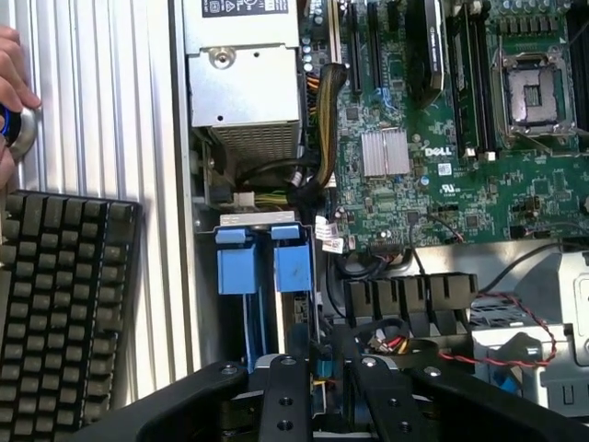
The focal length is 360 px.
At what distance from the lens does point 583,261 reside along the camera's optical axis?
0.275 meters

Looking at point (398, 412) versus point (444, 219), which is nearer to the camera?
point (398, 412)

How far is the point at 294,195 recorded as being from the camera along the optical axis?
0.947ft

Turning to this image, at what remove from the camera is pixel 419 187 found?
358 mm

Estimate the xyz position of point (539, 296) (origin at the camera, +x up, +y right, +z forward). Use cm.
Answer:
(-5.9, 20.2, 29.4)

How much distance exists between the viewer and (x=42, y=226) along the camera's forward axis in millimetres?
341

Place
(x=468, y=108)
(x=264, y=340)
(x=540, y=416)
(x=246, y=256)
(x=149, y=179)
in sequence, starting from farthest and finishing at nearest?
(x=149, y=179) > (x=468, y=108) > (x=264, y=340) > (x=246, y=256) > (x=540, y=416)

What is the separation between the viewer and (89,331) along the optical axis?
13.39 inches

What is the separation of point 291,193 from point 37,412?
311mm

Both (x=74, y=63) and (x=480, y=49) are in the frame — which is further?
(x=74, y=63)

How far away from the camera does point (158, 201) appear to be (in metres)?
0.378

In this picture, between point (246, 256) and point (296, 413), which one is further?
point (246, 256)

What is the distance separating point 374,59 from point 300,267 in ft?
0.814

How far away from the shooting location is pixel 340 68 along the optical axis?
28.4 centimetres

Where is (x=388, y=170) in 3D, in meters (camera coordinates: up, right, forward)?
(0.052, 0.091, 0.348)

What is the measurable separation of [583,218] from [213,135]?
36.9 cm

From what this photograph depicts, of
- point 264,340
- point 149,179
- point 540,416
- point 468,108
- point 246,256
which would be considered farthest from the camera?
point 149,179

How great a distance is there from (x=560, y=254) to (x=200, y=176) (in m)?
0.276

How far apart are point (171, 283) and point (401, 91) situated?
12.02 inches

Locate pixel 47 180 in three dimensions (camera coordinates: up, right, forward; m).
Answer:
(0.047, -0.258, 0.376)

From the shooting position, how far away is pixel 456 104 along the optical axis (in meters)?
0.355

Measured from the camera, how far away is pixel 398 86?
36.2cm

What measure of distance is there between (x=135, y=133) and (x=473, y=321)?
372 mm
